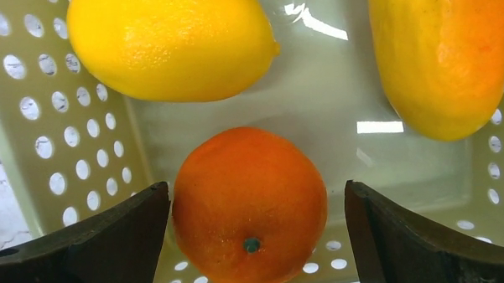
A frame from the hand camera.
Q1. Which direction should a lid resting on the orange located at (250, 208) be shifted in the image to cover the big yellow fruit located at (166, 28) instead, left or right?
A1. left

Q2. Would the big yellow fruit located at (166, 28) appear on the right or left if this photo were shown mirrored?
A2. right

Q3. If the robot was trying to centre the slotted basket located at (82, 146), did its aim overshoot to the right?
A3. yes

